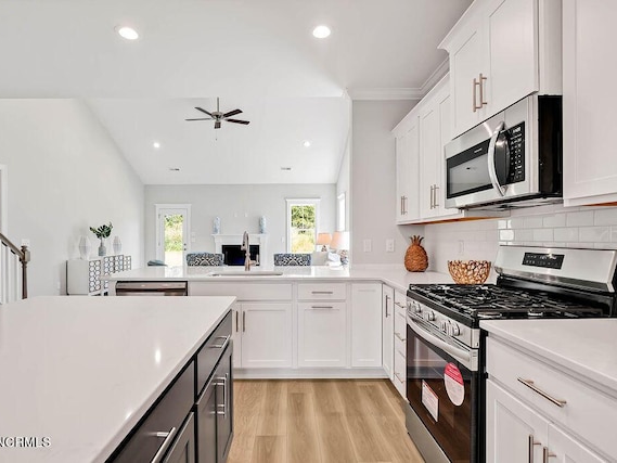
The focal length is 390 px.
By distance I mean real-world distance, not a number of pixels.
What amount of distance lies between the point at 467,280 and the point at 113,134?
25.5 feet

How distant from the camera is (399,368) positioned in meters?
2.64

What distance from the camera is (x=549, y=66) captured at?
1.50 meters

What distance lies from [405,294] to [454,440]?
3.24ft

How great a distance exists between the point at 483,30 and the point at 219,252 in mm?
8522

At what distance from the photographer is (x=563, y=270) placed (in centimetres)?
173

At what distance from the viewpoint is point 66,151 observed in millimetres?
6396

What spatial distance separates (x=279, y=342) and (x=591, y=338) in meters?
2.35

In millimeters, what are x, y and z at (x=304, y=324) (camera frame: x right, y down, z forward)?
(-38, 770, 3188)

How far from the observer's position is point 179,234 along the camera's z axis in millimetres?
9826

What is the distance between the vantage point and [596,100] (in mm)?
1297

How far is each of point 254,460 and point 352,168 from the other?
256 centimetres

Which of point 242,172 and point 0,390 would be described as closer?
point 0,390

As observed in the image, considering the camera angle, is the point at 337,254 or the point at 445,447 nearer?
the point at 445,447

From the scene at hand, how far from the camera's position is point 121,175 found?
846cm

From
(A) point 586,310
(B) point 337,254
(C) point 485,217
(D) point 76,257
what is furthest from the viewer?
(B) point 337,254

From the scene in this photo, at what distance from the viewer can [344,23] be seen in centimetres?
268

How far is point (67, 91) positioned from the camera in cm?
366

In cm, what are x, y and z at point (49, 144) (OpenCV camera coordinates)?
(-406, -136, 591)

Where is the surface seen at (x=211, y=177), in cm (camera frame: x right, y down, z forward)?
(-239, -134, 945)

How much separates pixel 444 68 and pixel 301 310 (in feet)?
7.45

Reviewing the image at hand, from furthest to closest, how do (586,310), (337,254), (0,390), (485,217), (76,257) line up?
(337,254) > (76,257) > (485,217) > (586,310) > (0,390)

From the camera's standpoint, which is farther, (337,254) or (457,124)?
(337,254)
